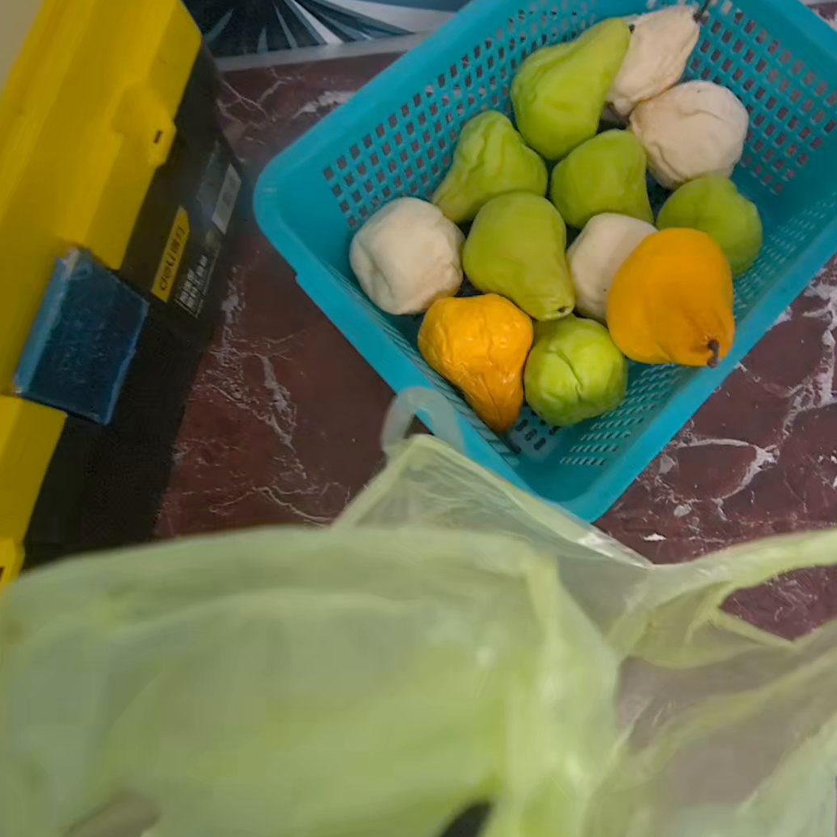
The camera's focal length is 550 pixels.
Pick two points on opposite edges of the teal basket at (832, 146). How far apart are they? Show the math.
Actual size ≈ 26.5 cm
Edge pixels: (427, 39), (757, 340)
Size in the image = √((757 − 427)² + (340 − 39)²) = 447 px
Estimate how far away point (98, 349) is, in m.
0.264
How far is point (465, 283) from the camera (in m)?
0.389
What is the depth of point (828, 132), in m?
0.383
